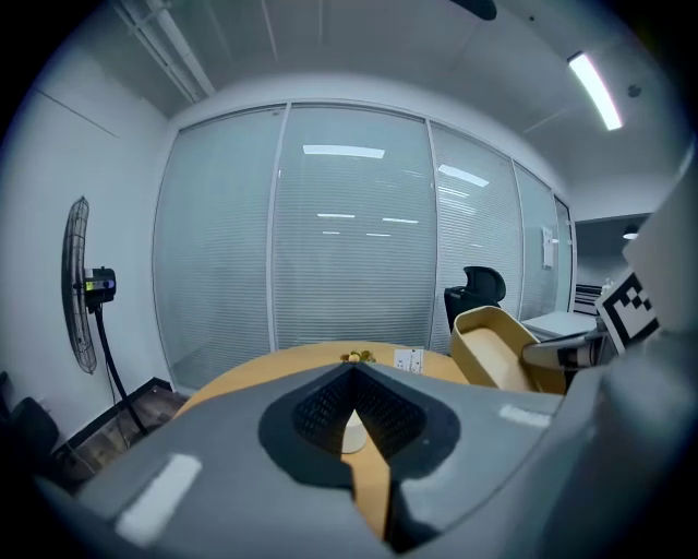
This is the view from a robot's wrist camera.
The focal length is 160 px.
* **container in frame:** Yes.
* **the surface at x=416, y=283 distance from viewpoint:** 100.8 cm.
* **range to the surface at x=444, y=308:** 103.8 cm.
